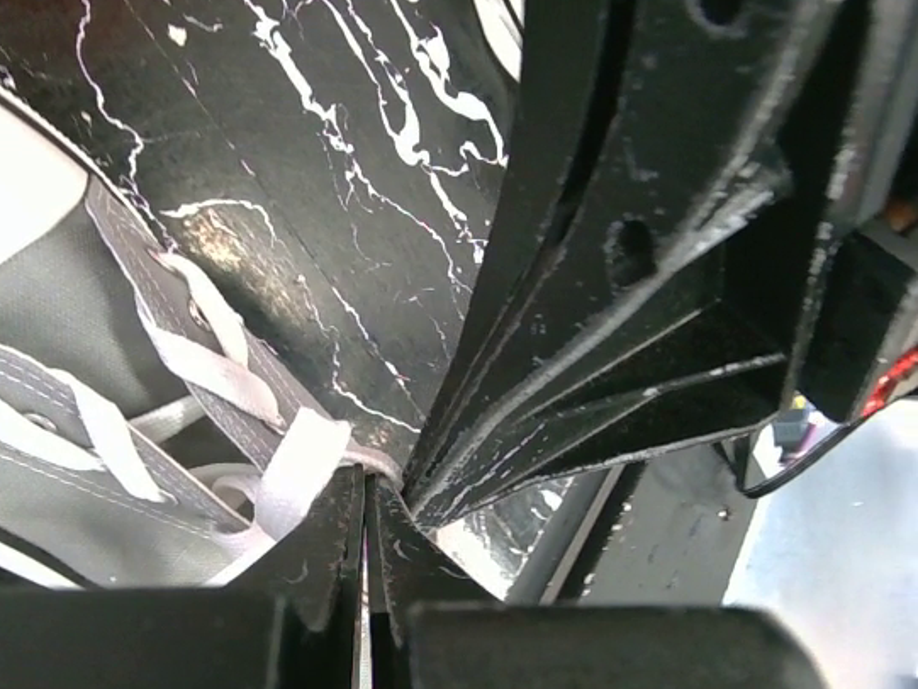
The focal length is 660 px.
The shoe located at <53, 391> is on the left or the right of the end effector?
left

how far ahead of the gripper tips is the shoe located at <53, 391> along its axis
1.2 centimeters

